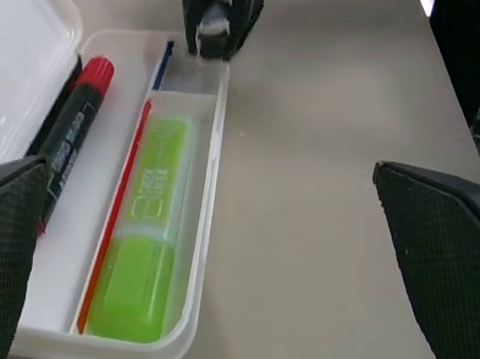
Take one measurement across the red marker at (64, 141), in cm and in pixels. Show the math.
True span ≈ 1.6 cm
Edge pixels: (48, 134), (79, 148)
Apparent span = √((79 - 48)² + (148 - 134)²) = 34 px
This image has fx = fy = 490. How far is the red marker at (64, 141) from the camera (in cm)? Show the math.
Depth = focal length · true span / apparent span = 490 · 1.6 / 34 = 23.1 cm
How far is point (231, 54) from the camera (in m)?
0.240
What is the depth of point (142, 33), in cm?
29.6
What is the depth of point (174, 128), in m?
0.241
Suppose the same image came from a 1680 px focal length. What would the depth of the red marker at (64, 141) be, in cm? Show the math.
Depth = focal length · true span / apparent span = 1680 · 1.6 / 34 = 79.1 cm
